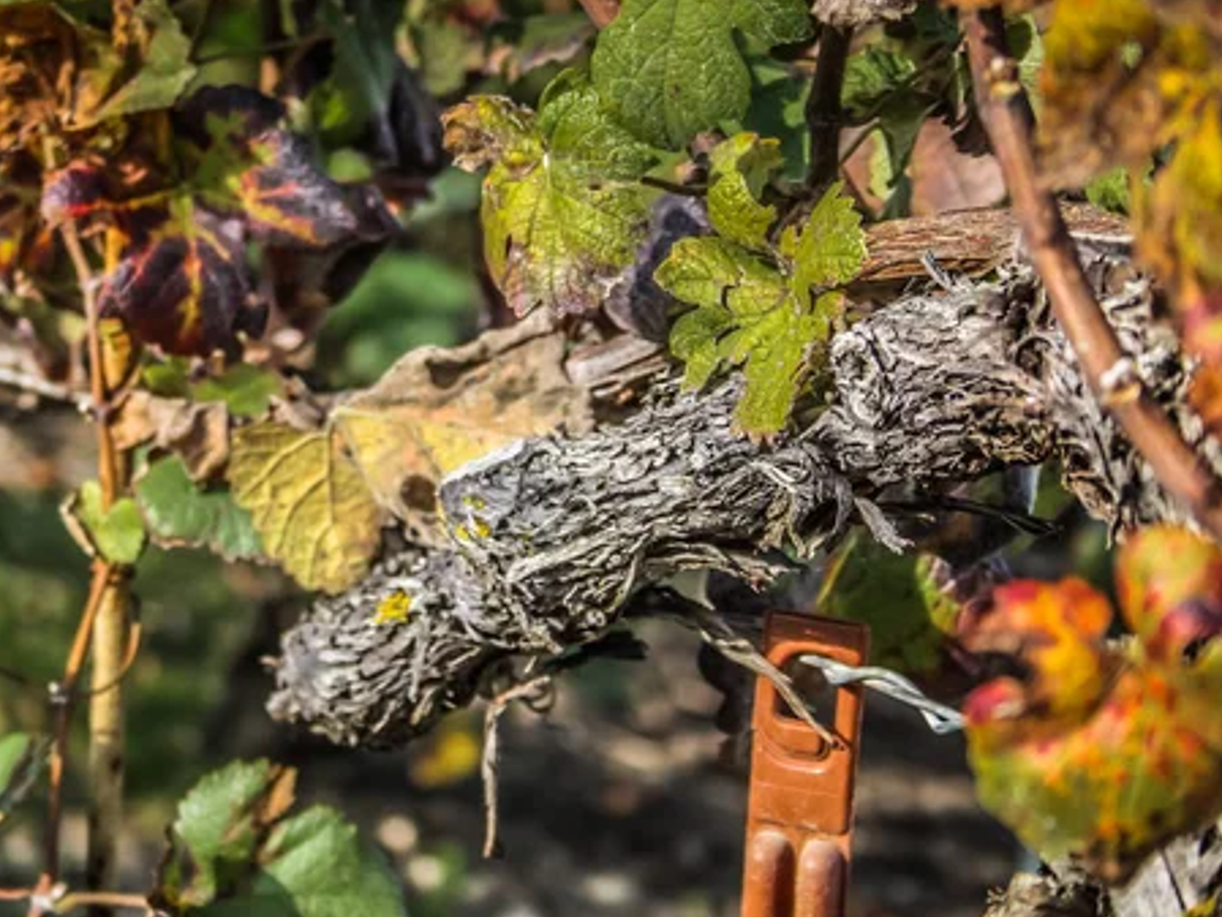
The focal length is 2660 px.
In three-dimensional space, how far apart are the gnarled vine trunk at column 793, row 507 and the thin twig at column 1092, row 317? Reply in plain English. About 143 millimetres.
Camera-wise, the yellow autumn leaf at column 1160, row 88 or the metal wire at column 888, row 689, which is closer? Reply in plain English. The yellow autumn leaf is closest.
